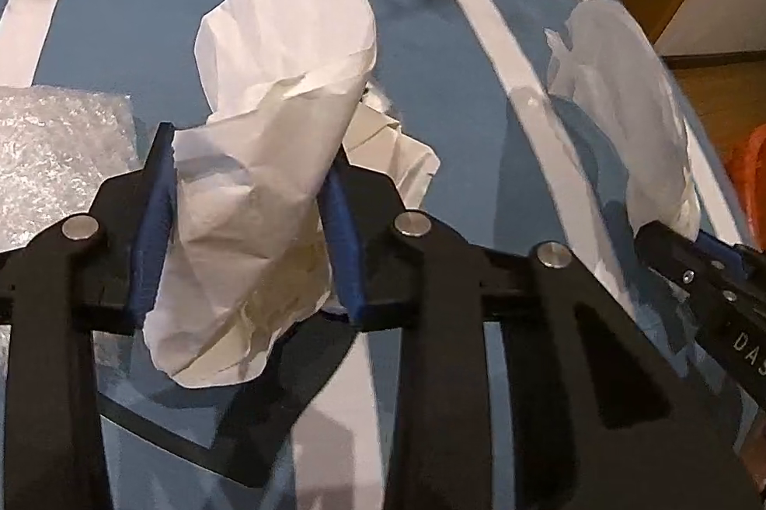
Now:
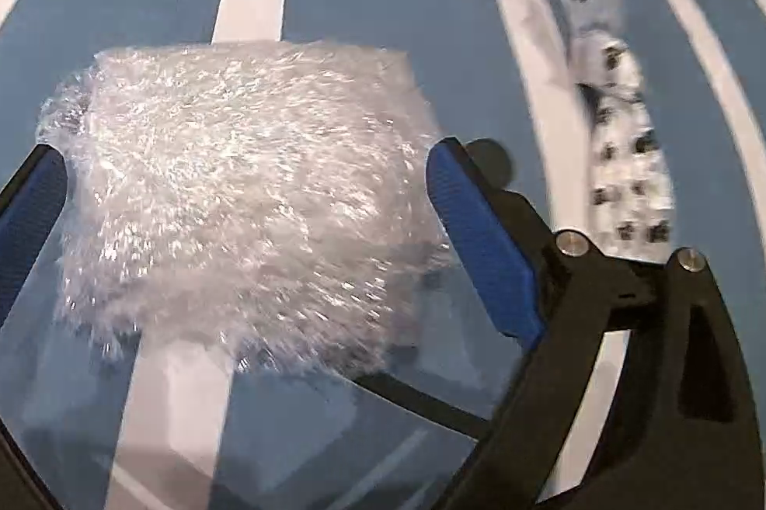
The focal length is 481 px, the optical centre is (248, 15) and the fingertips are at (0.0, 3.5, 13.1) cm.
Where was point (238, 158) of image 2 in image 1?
out of view
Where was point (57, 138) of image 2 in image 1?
out of view
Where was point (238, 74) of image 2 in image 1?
out of view
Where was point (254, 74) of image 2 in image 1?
out of view
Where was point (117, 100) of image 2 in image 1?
out of view
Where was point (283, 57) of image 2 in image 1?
out of view
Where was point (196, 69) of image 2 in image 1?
out of view
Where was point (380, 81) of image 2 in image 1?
[74, 125]
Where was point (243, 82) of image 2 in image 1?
out of view
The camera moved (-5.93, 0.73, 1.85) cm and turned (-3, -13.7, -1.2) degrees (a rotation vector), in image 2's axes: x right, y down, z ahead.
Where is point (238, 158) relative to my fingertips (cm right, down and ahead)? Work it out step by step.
Same point in image 1: out of view, so can't triangulate
Estimated depth ≈ 12.0 cm
Right of the camera = (x - centre x) · depth / focal length = (238 - 248) · 12.0 / 481 = -0.2 cm
Down from the camera = (y - centre y) · depth / focal length = (158 - 15) · 12.0 / 481 = 3.6 cm
From the fingertips = (right, down, depth) - fingertips = (-0.2, 3.6, 12.0) - (0.0, 3.5, 13.1) = (-0.2, 0.1, -1.1) cm
Between the fingers? yes
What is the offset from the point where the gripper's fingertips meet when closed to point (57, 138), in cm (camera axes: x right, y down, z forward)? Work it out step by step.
Same point in image 1: out of view, so can't triangulate
Estimated depth ≈ 13.6 cm
Right of the camera ≈ -5.9 cm
Down from the camera ≈ 3.8 cm
From the fingertips = (right, down, depth) - fingertips = (-5.9, 3.8, 13.6) - (0.0, 3.5, 13.1) = (-5.9, 0.3, 0.5) cm
Between the fingers? no
